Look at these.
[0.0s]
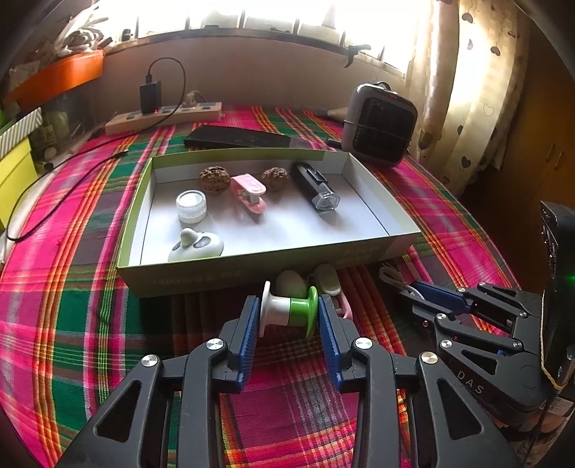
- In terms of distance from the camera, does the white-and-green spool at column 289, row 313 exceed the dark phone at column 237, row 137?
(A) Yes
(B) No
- (B) No
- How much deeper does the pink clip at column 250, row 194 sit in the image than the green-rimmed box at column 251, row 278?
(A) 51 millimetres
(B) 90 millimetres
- (A) 51 millimetres
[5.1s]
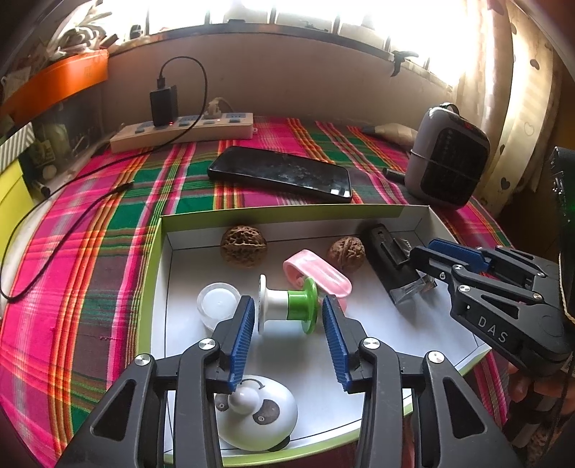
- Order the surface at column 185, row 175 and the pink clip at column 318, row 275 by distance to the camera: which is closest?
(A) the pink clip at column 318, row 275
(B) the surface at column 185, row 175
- (A) the pink clip at column 318, row 275
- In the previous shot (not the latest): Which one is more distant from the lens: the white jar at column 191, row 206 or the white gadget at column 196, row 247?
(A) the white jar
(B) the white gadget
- (A) the white jar
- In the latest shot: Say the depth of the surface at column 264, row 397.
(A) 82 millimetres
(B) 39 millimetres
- (A) 82 millimetres
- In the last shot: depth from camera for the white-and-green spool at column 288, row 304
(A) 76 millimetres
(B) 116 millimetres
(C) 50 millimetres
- (B) 116 millimetres
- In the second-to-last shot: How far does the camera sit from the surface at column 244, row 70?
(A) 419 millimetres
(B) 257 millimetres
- (A) 419 millimetres
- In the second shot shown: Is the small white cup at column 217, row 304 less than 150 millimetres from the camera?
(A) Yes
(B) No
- (A) Yes
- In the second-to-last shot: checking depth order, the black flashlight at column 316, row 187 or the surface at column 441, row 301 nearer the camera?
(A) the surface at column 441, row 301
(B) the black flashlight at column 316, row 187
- (A) the surface at column 441, row 301
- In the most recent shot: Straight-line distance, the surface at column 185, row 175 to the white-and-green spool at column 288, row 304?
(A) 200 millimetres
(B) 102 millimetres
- (A) 200 millimetres
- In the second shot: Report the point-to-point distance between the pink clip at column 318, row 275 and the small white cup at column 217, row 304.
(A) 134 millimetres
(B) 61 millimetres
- (B) 61 millimetres
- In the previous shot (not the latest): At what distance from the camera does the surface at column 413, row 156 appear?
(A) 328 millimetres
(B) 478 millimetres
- (B) 478 millimetres
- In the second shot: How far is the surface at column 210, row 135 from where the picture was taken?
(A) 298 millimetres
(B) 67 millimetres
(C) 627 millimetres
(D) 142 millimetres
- (A) 298 millimetres
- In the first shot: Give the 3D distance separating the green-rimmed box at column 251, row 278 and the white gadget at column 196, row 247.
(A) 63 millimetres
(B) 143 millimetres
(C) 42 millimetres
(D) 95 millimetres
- (C) 42 millimetres
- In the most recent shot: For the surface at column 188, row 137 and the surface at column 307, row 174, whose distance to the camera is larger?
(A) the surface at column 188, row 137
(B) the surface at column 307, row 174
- (A) the surface at column 188, row 137
